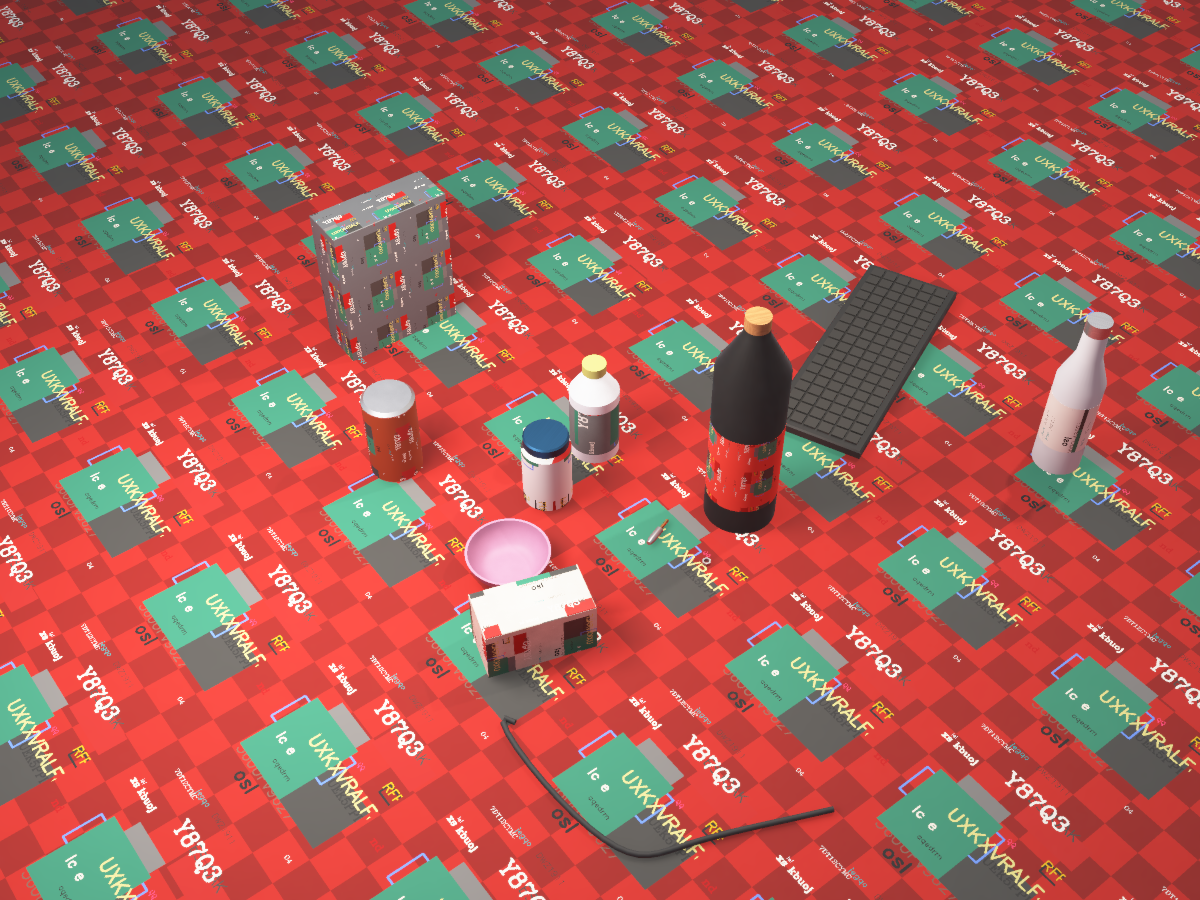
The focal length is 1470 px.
the spot at (887, 284) vs the spot at (785, 534) closest ... spot at (785, 534)
nearest pick (the spot at (801, 12), the can at (392, 430)) ... can at (392, 430)
est. distance the bottle at (594, 412) to the spot at (376, 317) (m) ... 0.4
the bottle at (594, 412) distance from lens (m) ... 1.8
measured depth of the spot at (873, 346) (m) ... 2.0
the spot at (299, 846) depth value (m) ... 1.5
